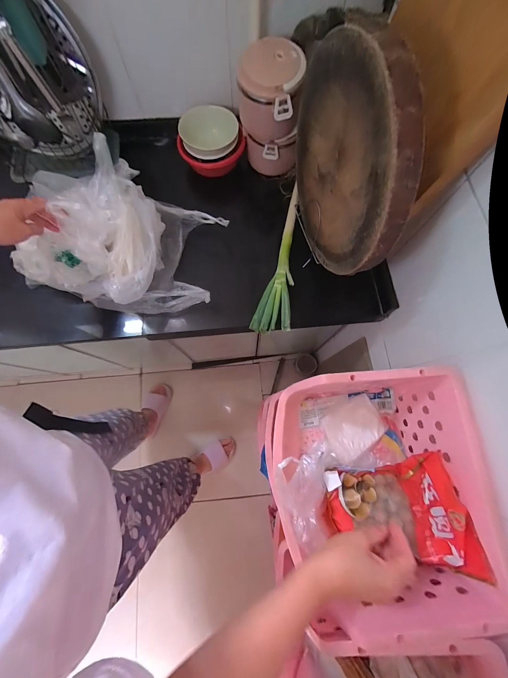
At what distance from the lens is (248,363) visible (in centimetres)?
133.3

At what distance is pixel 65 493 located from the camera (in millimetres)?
273

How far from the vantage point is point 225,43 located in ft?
2.291

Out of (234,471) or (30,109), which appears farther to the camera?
(234,471)

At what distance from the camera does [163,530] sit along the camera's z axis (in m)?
0.590

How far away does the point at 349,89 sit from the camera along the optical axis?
1.277 ft

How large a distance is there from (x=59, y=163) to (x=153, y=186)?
1.142 ft

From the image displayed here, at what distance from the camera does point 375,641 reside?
340 millimetres

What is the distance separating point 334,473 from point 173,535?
0.911 meters

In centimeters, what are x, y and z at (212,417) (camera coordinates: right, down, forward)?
(-32.6, 62.2, 204.0)

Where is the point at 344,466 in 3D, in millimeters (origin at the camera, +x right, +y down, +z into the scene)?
(189, 265, 536)

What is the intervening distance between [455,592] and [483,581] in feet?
0.146

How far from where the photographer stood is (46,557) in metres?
0.206

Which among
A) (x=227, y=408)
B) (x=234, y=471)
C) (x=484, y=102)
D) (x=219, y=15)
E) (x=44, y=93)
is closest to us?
(x=484, y=102)

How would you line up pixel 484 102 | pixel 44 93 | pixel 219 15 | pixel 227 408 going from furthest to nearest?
pixel 227 408, pixel 219 15, pixel 44 93, pixel 484 102

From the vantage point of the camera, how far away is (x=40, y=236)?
0.527m

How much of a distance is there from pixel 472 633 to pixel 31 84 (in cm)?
111.3

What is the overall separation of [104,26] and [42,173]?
39.5 cm

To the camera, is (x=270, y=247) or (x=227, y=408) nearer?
(x=270, y=247)

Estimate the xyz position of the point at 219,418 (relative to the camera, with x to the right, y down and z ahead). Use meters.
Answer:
(-0.276, 0.628, 2.034)

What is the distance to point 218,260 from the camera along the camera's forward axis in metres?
0.788

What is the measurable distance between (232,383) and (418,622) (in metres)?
1.752

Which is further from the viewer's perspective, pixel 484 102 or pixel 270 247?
pixel 270 247
